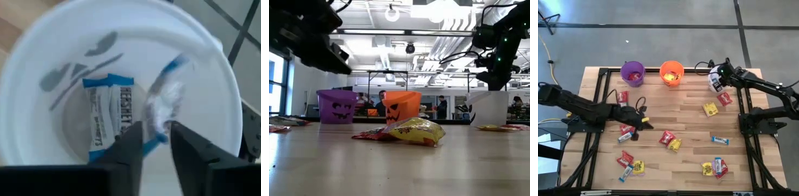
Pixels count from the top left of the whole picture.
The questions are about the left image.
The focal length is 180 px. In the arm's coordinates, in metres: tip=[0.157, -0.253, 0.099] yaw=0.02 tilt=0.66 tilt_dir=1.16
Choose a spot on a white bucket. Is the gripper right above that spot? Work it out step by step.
White bucket: pixel (30, 71)
Where the gripper would land: (122, 133)
Error right in the picture ≈ -0.076 m
Error up in the picture ≈ 0.031 m
Picture right, in the arm's axes = (cos(yaw), sin(yaw)) = (cos(0.02), sin(0.02)) = (1.000, 0.020)
Picture up, in the arm's axes = (-sin(yaw), cos(yaw)) = (-0.020, 1.000)
Move = error right * picture right + error up * picture up = -0.076 * (1.000, 0.020) + 0.031 * (-0.020, 1.000) = (-0.077, 0.029) m
Goal = tip + move = (0.157, -0.253) + (-0.077, 0.029) = (0.080, -0.224) m
Distance to move = sqrt((-0.077)^2 + 0.029^2) = 0.082 m
Lined up (within 0.02 m)? 0.082 >= 0.02, so no
